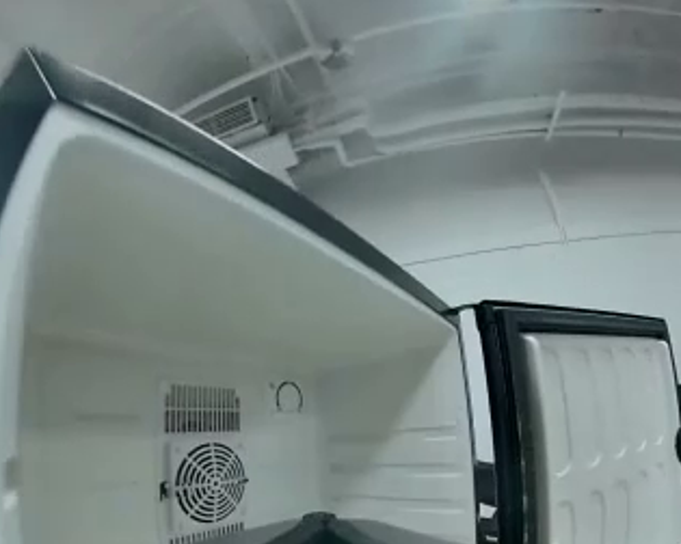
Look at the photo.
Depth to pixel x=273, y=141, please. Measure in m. 2.17
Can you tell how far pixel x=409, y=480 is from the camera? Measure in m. 0.32
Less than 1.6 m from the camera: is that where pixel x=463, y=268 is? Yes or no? No.
